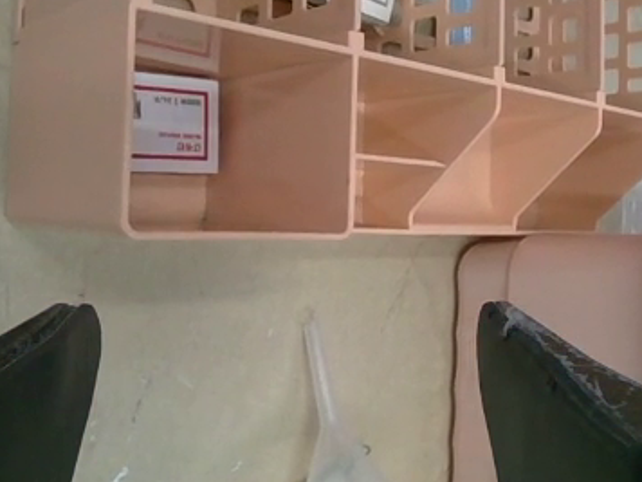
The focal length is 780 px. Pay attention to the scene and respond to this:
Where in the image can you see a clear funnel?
(345, 481)

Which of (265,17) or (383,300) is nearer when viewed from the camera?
(265,17)

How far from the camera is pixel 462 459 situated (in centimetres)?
42.5

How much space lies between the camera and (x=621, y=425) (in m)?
0.087

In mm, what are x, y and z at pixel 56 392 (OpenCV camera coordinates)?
(-43, 24, 127)

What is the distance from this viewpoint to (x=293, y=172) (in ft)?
0.909

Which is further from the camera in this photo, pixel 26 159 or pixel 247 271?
pixel 247 271

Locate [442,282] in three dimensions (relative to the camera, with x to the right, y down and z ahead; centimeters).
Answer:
(6.6, 2.2, 42.4)

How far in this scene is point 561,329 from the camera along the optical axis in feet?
1.205

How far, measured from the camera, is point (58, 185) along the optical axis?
0.766ft

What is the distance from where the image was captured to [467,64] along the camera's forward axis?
316 millimetres

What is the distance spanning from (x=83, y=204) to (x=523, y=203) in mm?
242

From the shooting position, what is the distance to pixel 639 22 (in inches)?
16.88

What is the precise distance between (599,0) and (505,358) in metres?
0.281

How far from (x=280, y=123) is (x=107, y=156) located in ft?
0.287

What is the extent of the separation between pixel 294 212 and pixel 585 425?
192 millimetres

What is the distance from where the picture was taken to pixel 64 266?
0.931 ft

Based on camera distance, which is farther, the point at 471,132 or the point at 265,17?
the point at 471,132
